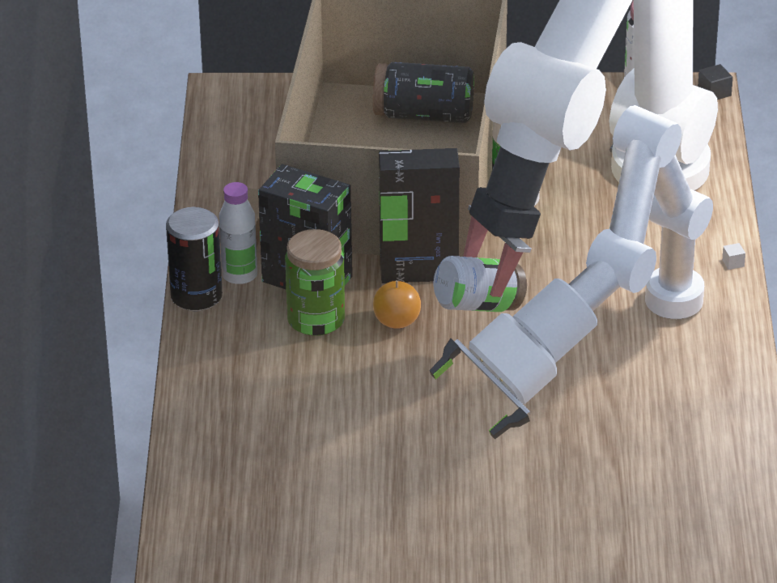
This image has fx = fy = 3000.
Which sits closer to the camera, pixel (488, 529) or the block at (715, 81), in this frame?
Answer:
pixel (488, 529)
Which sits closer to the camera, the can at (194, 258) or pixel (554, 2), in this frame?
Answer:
the can at (194, 258)
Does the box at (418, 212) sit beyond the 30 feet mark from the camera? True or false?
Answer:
false
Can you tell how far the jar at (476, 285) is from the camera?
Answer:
12 feet
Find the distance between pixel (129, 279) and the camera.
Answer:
17 feet
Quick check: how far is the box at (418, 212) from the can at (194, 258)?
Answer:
1 foot
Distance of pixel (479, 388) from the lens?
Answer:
12 feet
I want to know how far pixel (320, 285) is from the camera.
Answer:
12 feet
